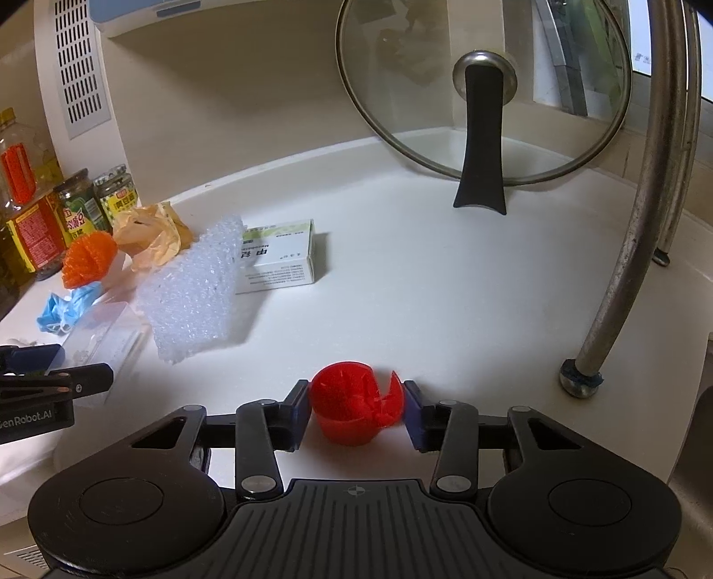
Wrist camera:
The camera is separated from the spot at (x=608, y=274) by 23.3 centimetres.
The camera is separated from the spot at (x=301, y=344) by 21.1 centimetres.
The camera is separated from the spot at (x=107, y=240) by 25.1 centimetres.
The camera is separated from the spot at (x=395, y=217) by 33.7 centimetres.
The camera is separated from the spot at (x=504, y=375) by 17.5 centimetres.
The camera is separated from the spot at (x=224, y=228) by 24.5 centimetres.
